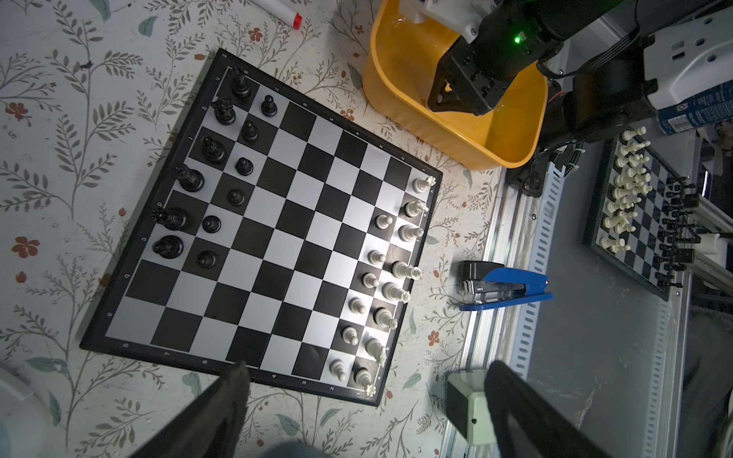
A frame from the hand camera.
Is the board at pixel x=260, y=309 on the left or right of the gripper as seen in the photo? Left
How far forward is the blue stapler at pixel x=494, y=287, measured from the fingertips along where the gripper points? Approximately 21.9 centimeters
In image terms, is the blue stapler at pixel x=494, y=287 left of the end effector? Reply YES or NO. NO
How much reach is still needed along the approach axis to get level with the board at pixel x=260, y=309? Approximately 13.8 centimeters
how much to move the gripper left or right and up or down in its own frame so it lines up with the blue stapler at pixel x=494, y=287 Right 18.0 centimeters, down 13.7 centimeters
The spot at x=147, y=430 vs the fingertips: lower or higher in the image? Lower
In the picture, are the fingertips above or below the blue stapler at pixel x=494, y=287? Below
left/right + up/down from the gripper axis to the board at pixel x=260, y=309 Left 10.4 centimeters, down 9.6 centimeters
